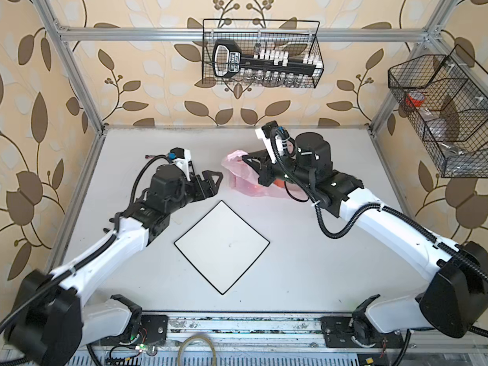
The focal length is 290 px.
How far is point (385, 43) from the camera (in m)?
0.978
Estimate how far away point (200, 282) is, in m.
0.837
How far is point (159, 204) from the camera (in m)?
0.628
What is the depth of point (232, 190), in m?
1.021
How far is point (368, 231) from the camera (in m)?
0.532
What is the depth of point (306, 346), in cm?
73.9
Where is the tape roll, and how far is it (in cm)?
(185, 342), 70.4 cm
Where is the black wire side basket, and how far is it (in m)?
(470, 127), 0.743 m
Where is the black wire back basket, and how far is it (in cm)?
(240, 53), 84.0 cm
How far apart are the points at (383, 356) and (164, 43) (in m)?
1.093
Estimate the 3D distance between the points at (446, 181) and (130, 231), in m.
0.923
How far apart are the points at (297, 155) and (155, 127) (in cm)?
79.2
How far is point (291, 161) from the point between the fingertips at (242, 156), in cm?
14.2
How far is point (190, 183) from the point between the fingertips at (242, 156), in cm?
15.3
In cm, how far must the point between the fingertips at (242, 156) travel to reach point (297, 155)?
18.5
